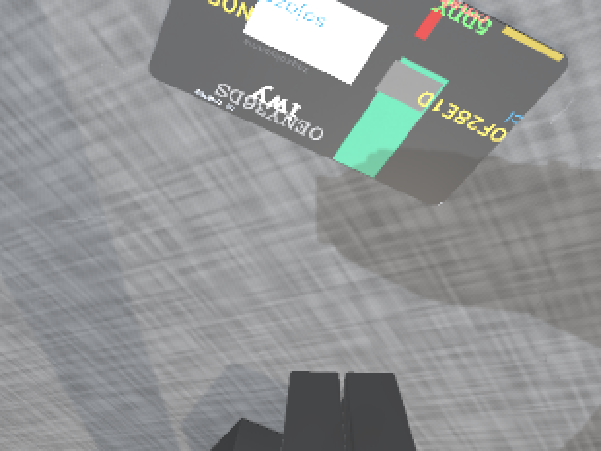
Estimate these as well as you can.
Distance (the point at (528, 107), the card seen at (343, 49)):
4.5 centimeters
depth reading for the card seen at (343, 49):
17.1 centimeters
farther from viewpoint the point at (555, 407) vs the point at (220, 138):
the point at (555, 407)
